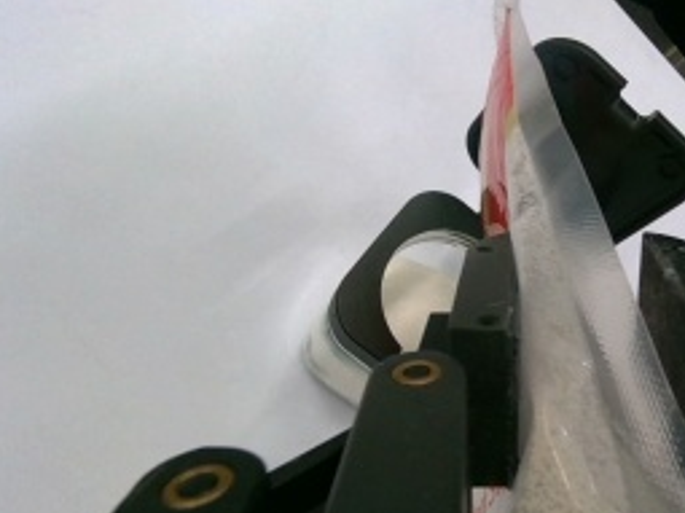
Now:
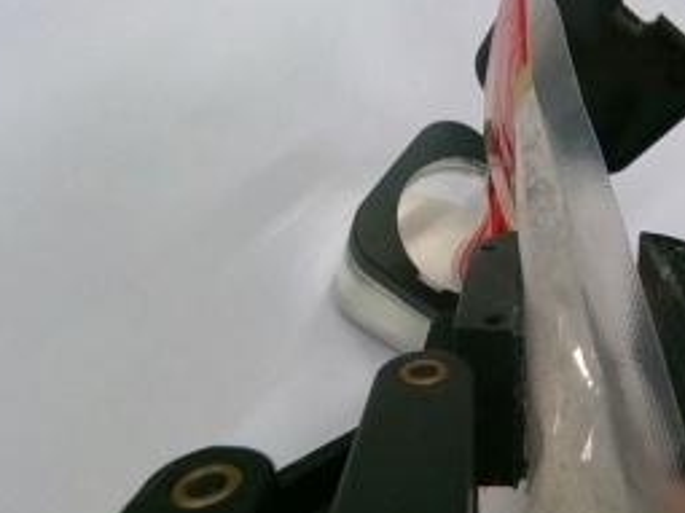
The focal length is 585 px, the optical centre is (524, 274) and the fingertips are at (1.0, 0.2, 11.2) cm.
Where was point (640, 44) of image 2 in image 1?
[636, 135]
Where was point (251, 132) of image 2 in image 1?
[227, 184]
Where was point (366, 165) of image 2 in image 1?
[344, 224]
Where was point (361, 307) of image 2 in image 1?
[334, 374]
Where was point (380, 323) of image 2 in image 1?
[352, 392]
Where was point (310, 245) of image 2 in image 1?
[282, 305]
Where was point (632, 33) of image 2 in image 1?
[629, 126]
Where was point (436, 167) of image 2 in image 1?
[424, 237]
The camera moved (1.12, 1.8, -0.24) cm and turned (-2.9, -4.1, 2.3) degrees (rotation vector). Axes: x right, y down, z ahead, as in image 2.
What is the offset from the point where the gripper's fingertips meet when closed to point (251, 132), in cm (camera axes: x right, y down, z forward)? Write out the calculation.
In image 1: (227, 184)
Lens distortion: small
Corrected for the turn = (227, 184) rotated by (2.9, 4.1, -2.3) degrees = (272, 168)
Disparity in y = 168 - 132 = 36 px
Pixels from centre = 168 - 274 = -106 px
Depth = (focal length * move down - pixels from centre * move ahead) / disparity = (585 * 1.8 - (-106) * (-0.24)) / 36 = (1053 - 25.44) / 36 = 1027.56 / 36 = 28.5 cm
Right of the camera = (x - centre x) * depth / focal length = (251 - 524) * 28.5 / 585 = -13.3 cm
Down from the camera = (y - centre y) * depth / focal length = (132 - 274) * 28.5 / 585 = -6.9 cm
Offset = (right, down, depth) - fingertips = (-13.3, -6.9, 28.5) - (1.0, 0.2, 11.2) = (-14.3, -7.1, 17.3) cm
Is that point where the fingertips would close? no
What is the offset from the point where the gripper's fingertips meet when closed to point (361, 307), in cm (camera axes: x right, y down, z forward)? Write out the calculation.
In image 1: (334, 374)
Lens distortion: small
Corrected for the turn = (334, 374) rotated by (2.9, 4.1, -2.3) degrees = (384, 349)
Disparity in y = 349 - 307 = 42 px
Pixels from centre = 349 - 274 = 75 px
Depth = (focal length * move down - pixels from centre * move ahead) / disparity = (585 * 1.8 - 75 * (-0.24)) / 42 = (1053 - (-18)) / 42 = 1071 / 42 = 25.5 cm
Right of the camera = (x - centre x) * depth / focal length = (361 - 524) * 25.5 / 585 = -7.1 cm
Down from the camera = (y - centre y) * depth / focal length = (307 - 274) * 25.5 / 585 = 1.4 cm
Offset = (right, down, depth) - fingertips = (-7.1, 1.4, 25.5) - (1.0, 0.2, 11.2) = (-8.1, 1.2, 14.3) cm
Is that point where the fingertips would close? no
